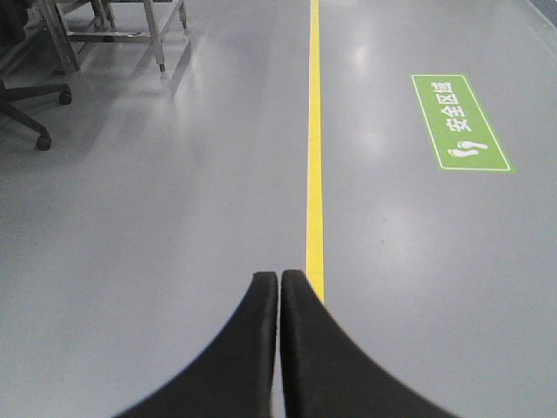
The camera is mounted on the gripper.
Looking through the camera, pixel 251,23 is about 2809 millimeters away.
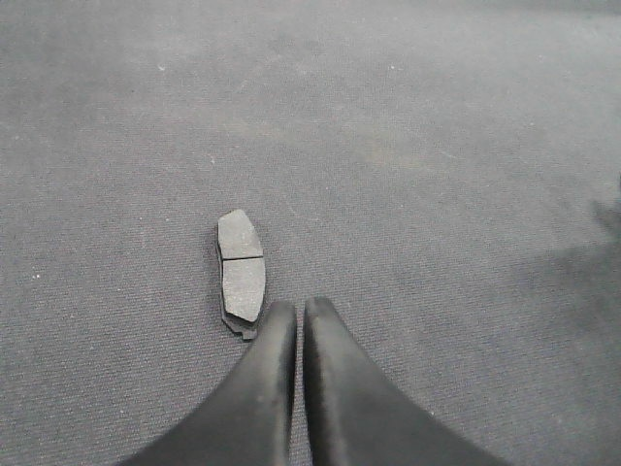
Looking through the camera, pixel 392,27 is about 658 millimeters away.
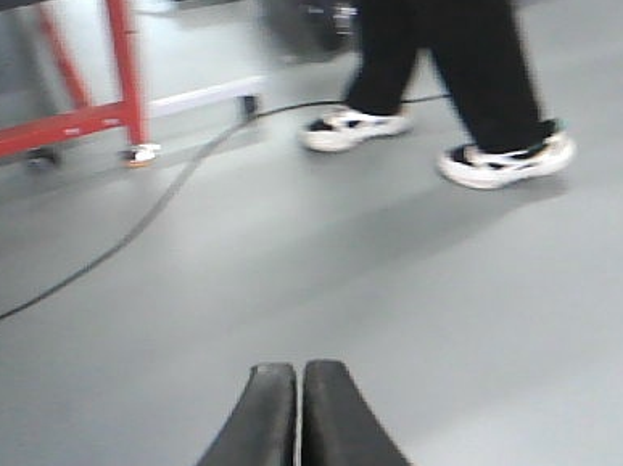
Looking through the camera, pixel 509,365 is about 1373 millimeters away.
